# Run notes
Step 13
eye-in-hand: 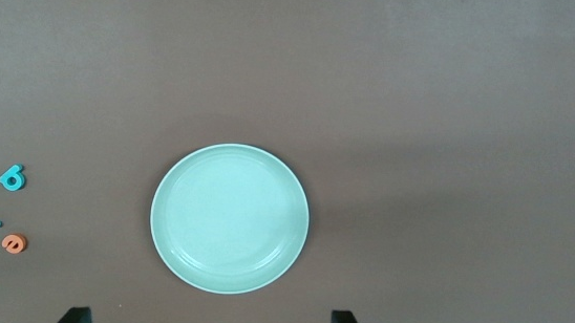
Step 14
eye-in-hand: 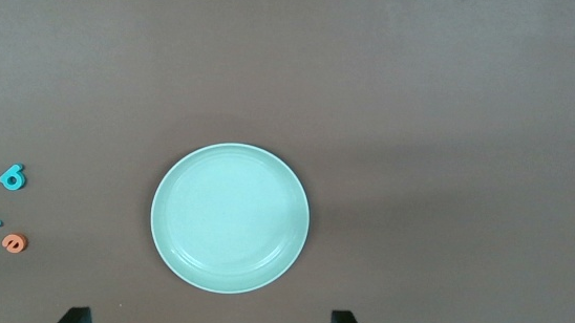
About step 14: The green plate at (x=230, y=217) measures 19.9 cm across.
